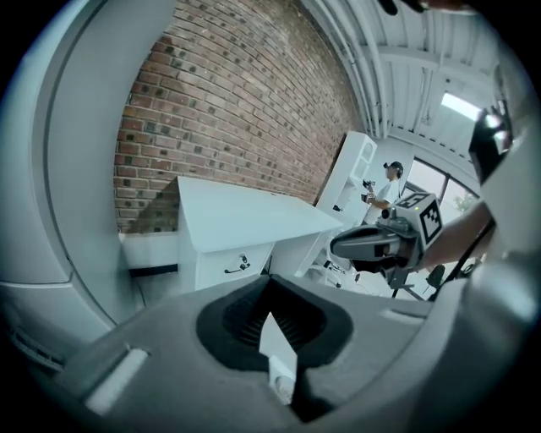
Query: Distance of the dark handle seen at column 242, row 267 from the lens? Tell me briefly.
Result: The dark handle seen at column 242, row 267 lies at roughly 45.0 cm from the camera.
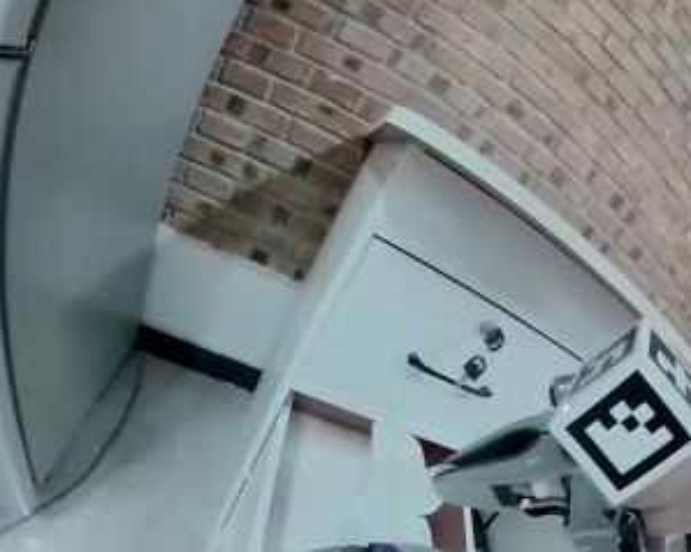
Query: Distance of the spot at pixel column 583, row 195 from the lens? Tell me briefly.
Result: The spot at pixel column 583, row 195 lies at roughly 83.5 cm from the camera.
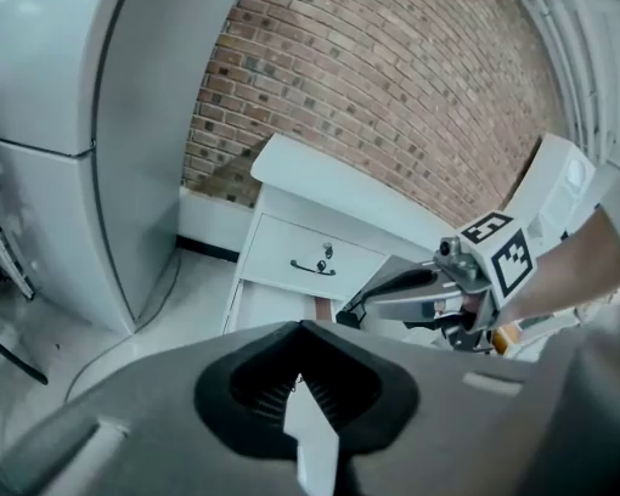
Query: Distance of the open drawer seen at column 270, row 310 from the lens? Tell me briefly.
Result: The open drawer seen at column 270, row 310 lies at roughly 57.6 cm from the camera.
